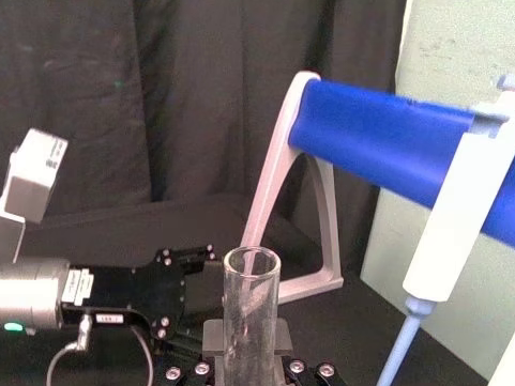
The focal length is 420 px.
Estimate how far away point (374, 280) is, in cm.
101.5
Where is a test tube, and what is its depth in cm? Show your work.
Location: (251, 266)
Edge pixels: (224, 331), (274, 333)
Size in pixels = sqrt((274 - 224)^2 + (333 - 331)^2) = 50 px
True size: about 1.6 cm
Distance from the camera = focal length * true size / size in pixels = 420 * 1.6 / 50 = 13.4 cm
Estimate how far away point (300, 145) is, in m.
0.421
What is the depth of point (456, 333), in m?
0.815
